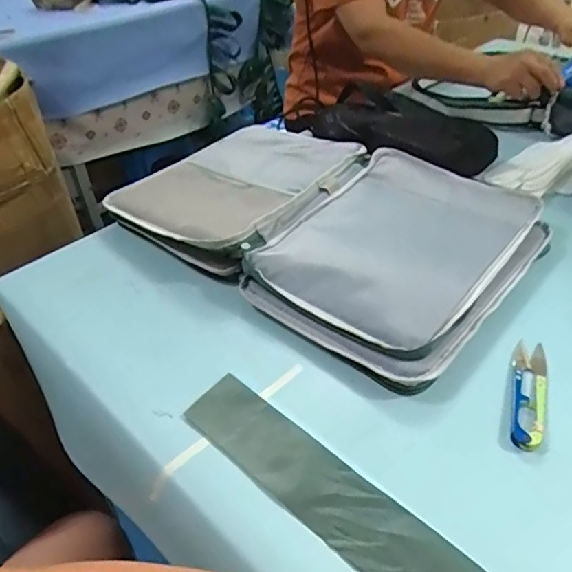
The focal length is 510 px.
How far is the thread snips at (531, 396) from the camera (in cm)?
43.7
